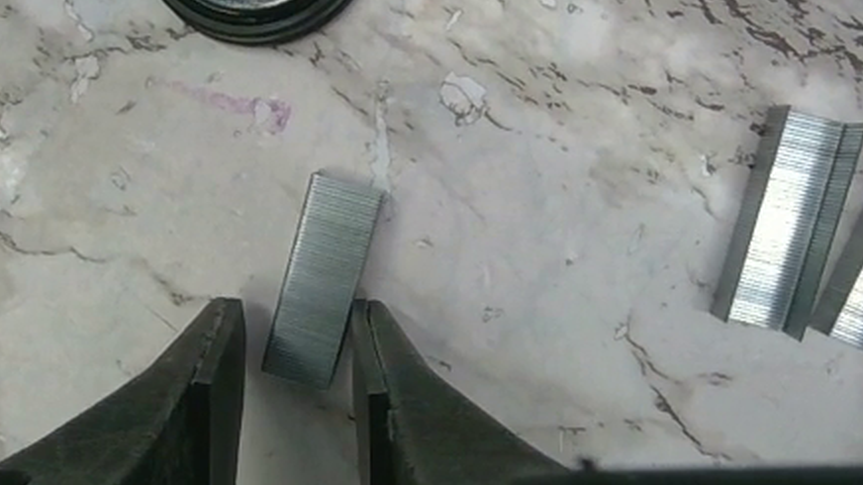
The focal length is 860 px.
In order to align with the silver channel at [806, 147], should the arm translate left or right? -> right
